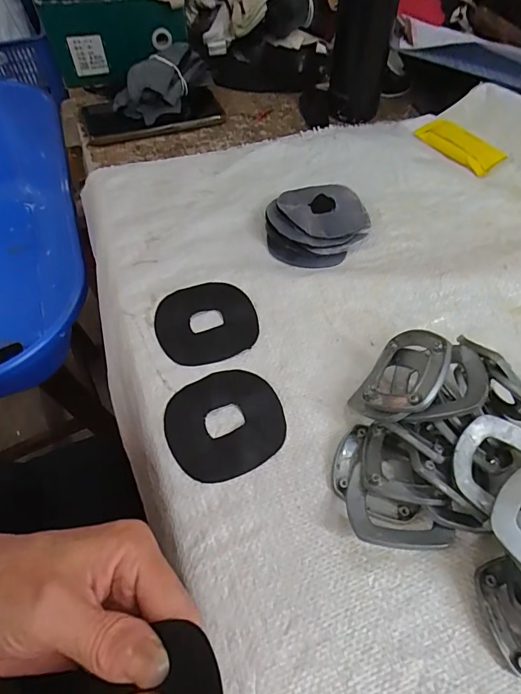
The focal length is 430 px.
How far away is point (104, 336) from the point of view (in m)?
0.364

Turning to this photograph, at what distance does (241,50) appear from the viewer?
1.998 feet

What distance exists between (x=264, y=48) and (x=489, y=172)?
38.3cm

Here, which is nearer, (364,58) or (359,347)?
(359,347)

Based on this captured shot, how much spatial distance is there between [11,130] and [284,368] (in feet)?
2.419

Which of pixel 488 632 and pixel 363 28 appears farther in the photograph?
pixel 363 28

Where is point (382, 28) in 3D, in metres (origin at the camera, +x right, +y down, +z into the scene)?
(0.136, -0.357, 0.463)

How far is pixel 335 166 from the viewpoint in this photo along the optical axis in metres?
0.481

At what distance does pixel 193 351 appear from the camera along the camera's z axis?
0.338 meters

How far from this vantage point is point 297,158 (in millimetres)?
486

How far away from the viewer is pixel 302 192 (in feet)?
1.386

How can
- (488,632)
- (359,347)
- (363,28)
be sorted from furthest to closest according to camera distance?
(363,28)
(359,347)
(488,632)

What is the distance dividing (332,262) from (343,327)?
73 mm

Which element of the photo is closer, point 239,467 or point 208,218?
point 239,467

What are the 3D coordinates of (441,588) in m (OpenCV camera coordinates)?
(0.106, 0.141, 0.257)

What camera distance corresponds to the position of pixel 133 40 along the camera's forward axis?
0.553 meters

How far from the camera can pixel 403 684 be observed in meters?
0.233

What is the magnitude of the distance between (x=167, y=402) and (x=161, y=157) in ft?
1.025

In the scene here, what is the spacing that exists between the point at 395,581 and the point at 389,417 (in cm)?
9.5

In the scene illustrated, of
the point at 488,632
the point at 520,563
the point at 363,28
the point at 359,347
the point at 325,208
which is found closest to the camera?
the point at 520,563

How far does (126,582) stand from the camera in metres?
0.194

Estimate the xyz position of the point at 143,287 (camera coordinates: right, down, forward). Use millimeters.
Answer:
(-101, -52, 373)

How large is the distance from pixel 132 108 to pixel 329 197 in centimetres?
27.3
